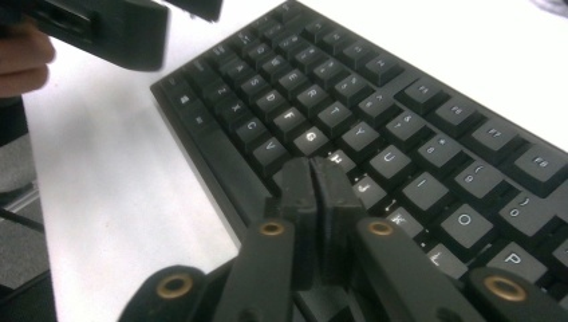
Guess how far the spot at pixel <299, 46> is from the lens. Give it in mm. About 187 mm.
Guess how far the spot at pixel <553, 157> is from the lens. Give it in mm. About 113 mm.
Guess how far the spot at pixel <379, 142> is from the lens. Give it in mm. About 136 mm.
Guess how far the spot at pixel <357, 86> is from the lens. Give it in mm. About 156 mm.
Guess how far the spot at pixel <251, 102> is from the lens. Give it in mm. About 172 mm.
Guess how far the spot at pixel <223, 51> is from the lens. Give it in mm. About 203 mm.
